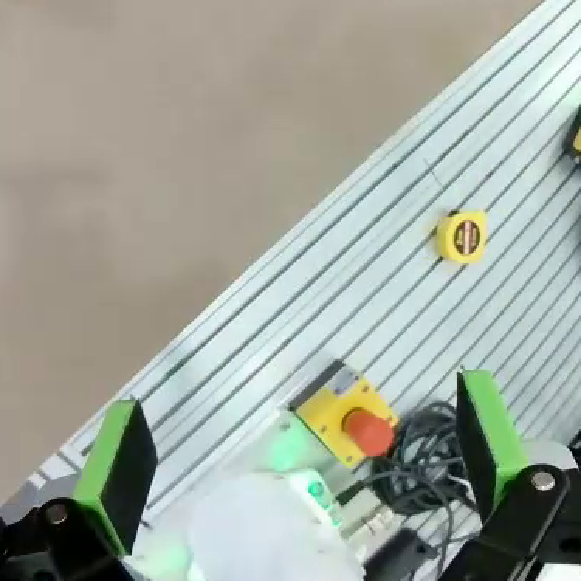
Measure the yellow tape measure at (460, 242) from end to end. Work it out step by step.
True span ≈ 6.0 cm
Edges: (460, 209), (460, 264)
Span in the image = 264 - 209 = 55 px
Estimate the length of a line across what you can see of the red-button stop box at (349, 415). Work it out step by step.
True span ≈ 7.2 cm
Edges: (322, 440), (375, 392)
Span in the image = √((375 - 322)² + (440 - 392)²) = 72 px
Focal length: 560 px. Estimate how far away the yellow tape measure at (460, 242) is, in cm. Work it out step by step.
Distance = focal length · true span / span in the image = 560 · 6.0 / 55 = 61.1 cm
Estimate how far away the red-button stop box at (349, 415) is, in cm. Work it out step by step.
Distance = focal length · true span / span in the image = 560 · 7.2 / 72 = 56.0 cm
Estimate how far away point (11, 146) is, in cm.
32.3
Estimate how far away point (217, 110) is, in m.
0.374
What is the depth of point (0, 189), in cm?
32.3
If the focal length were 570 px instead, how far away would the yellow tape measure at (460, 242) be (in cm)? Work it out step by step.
Distance = focal length · true span / span in the image = 570 · 6.0 / 55 = 62.2 cm
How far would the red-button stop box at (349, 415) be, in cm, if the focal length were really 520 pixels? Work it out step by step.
Distance = focal length · true span / span in the image = 520 · 7.2 / 72 = 52.0 cm
